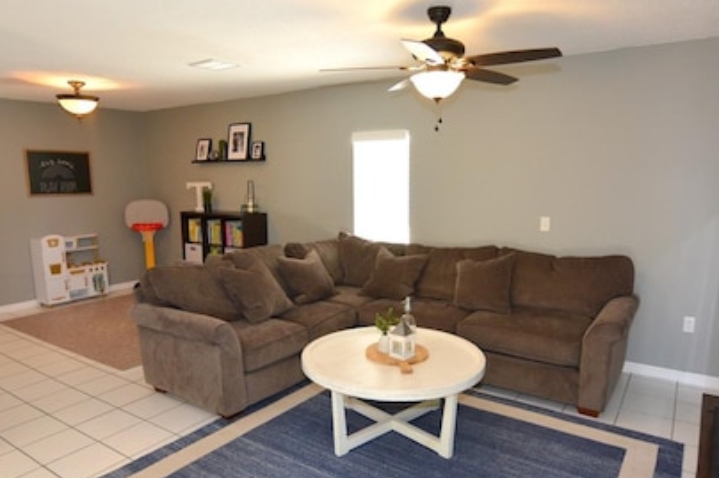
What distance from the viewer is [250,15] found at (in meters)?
2.92

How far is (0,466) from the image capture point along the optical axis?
2651mm

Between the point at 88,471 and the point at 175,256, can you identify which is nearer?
the point at 88,471

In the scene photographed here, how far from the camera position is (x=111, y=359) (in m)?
4.24

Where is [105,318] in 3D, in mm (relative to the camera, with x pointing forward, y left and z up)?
(5464, 2855, -911)

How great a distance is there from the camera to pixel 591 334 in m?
3.12

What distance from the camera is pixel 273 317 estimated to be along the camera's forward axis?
367 cm

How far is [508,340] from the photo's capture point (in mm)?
3428

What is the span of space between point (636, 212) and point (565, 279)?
736 mm

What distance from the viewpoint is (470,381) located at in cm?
257

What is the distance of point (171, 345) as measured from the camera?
10.9 ft

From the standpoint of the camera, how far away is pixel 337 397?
8.86 ft

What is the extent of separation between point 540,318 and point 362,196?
2.28 metres

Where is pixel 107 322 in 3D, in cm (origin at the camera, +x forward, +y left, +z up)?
(532, 276, -93)

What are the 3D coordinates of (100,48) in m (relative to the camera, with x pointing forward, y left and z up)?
(3.64, 1.88, 1.37)

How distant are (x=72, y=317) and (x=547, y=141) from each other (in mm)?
5305

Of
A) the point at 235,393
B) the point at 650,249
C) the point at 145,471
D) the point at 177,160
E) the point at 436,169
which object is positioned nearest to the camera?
the point at 145,471

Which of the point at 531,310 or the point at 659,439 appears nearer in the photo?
the point at 659,439

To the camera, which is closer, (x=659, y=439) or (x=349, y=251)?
(x=659, y=439)

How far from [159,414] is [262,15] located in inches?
103

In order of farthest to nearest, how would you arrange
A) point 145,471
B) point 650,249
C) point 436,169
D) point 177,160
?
point 177,160
point 436,169
point 650,249
point 145,471

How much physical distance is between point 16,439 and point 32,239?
3774mm

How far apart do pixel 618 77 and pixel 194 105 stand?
4.99m
